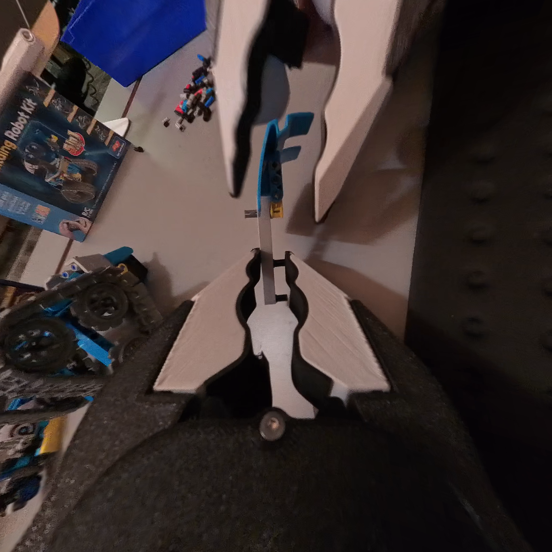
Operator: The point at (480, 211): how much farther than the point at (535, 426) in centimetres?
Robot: 2.7 centimeters
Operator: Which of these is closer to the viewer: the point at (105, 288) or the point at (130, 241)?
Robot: the point at (105, 288)
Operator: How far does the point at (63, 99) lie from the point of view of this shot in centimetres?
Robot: 32.8 centimeters
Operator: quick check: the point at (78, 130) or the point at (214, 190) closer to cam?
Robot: the point at (214, 190)
